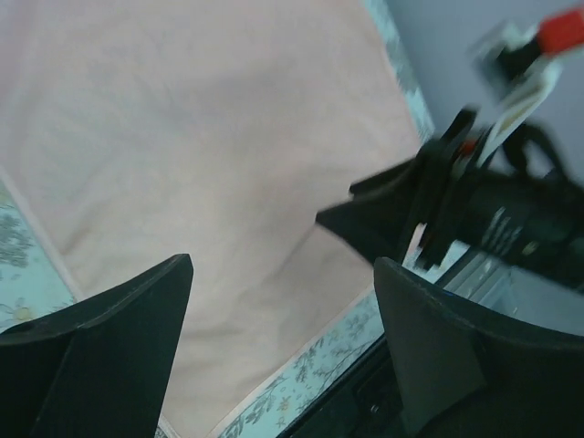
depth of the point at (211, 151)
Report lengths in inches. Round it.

14in

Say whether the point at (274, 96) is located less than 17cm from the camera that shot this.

nope

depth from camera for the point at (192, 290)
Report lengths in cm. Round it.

34cm

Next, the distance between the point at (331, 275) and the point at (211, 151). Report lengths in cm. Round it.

20cm

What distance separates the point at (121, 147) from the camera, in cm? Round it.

32cm

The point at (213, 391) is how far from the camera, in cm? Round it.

34cm

